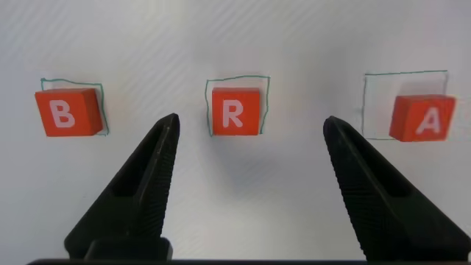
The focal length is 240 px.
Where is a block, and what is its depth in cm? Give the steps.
Pixel: (69, 109)
Opposite edges: (67, 88), (70, 135)
Apparent size = sqrt((70 - 67)**2 + (135 - 88)**2) = 47 px
Actual size ~ 3.0 cm
Depth = focal length * actual size / apparent size = 240 * 3.0 / 47 = 15.3 cm
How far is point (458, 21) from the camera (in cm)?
14.8
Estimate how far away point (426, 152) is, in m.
0.177
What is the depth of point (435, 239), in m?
0.064
